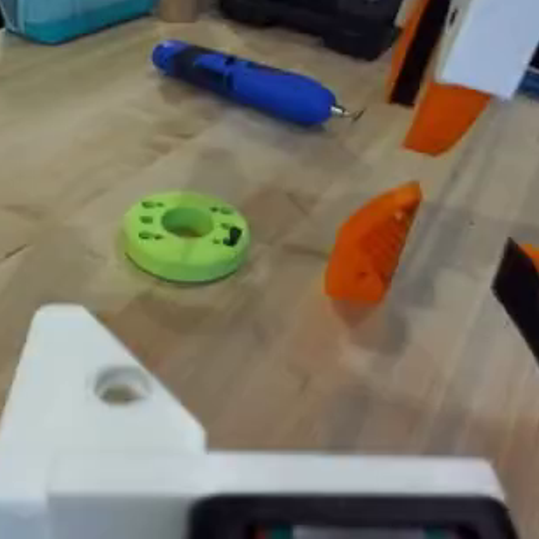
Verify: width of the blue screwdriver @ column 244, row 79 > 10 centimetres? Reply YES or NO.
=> NO
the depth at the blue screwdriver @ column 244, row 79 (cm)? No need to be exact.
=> about 64 centimetres
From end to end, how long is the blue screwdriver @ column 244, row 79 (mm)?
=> about 221 millimetres
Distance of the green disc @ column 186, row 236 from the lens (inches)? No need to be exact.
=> about 18 inches
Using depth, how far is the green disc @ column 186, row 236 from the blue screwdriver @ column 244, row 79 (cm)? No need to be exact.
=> about 24 centimetres
